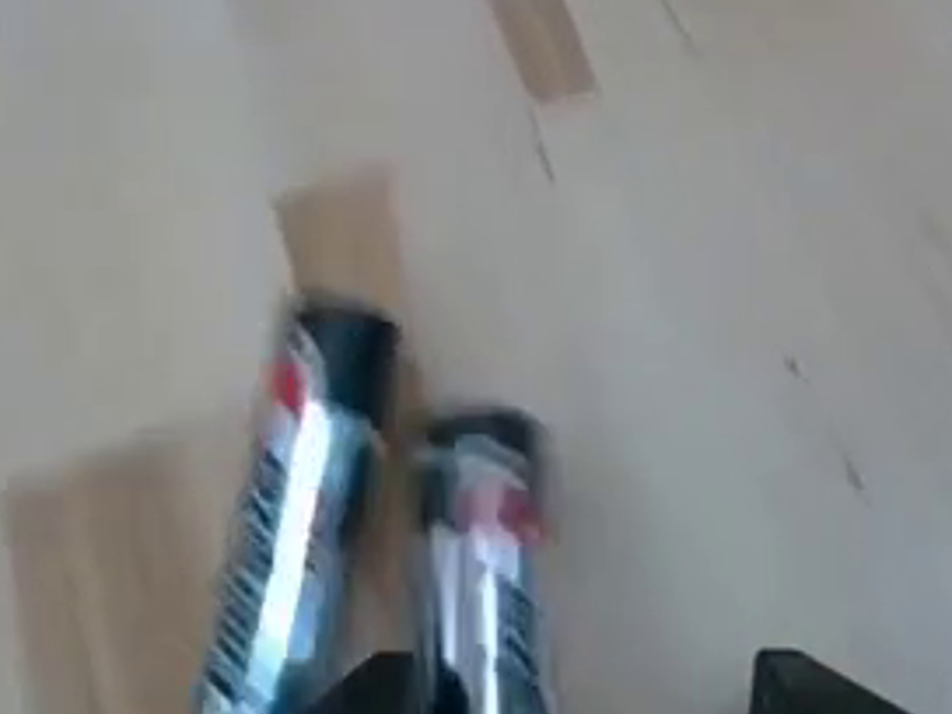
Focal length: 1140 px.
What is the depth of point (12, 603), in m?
0.137
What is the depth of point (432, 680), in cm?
11.2
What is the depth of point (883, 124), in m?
0.132
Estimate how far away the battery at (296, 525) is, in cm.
11.8
